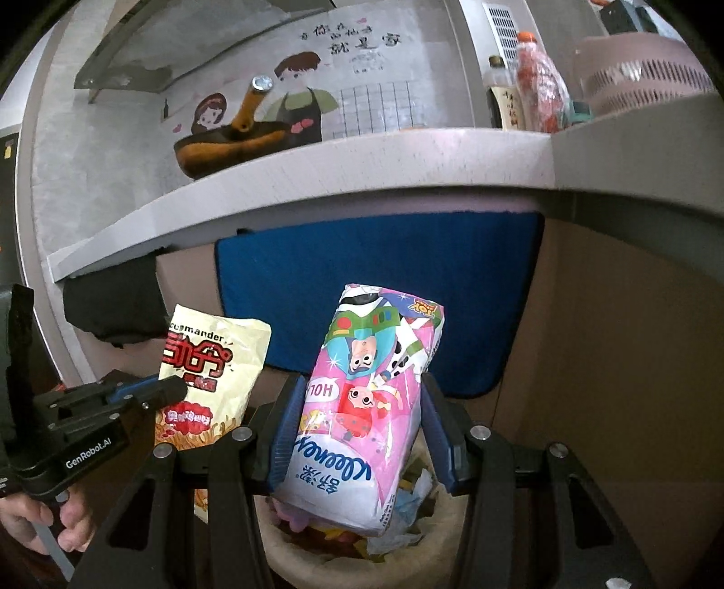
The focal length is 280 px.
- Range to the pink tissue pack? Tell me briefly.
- I'd estimate 10.2 cm.
